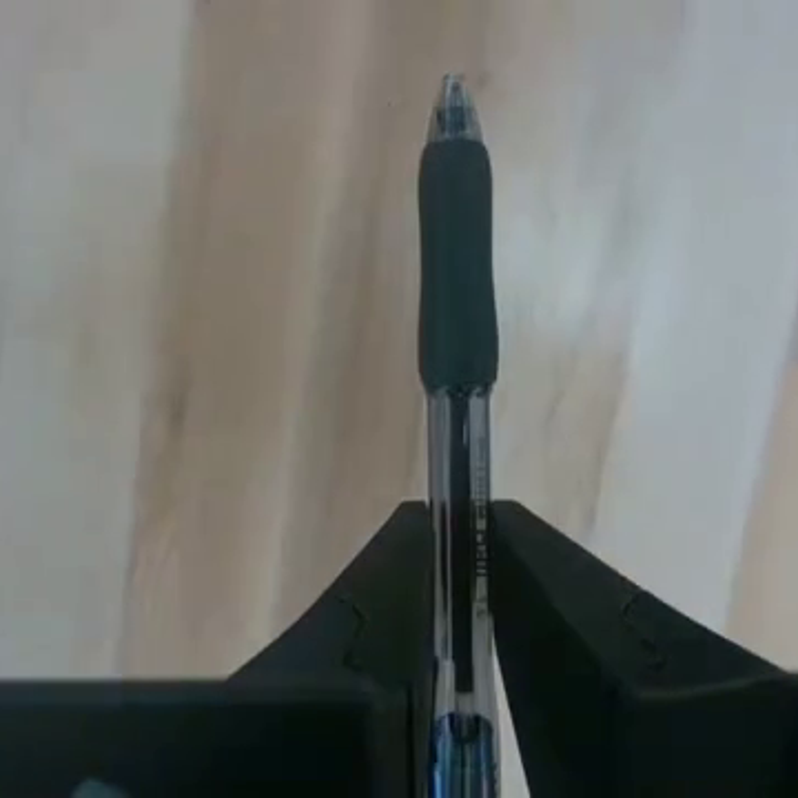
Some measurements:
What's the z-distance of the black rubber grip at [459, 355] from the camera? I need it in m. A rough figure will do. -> Close to 0.10 m.
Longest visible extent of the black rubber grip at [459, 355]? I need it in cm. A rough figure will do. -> 3 cm, roughly.
